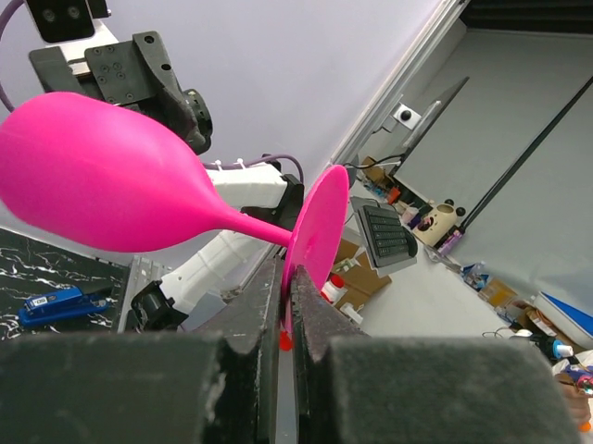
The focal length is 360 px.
**Question:** I'd like the distance from the camera to the point at 396,300. Reply in plain English.
**Answer:** The range from the camera to the point at 396,300 is 273.7 cm.

**Question:** how far is it the point at 396,300 to the point at 381,325
Reply in plain English.
**Answer:** The point at 381,325 lies at a distance from the point at 396,300 of about 23.0 cm.

**Question:** does the point at 398,236 exceed 40 cm in distance from the camera
(yes/no)
**Answer:** yes

**Question:** How much is the distance from the point at 398,236 to the point at 512,406? Reply in plain English.
**Answer:** From the point at 398,236 to the point at 512,406 it is 102.8 cm.

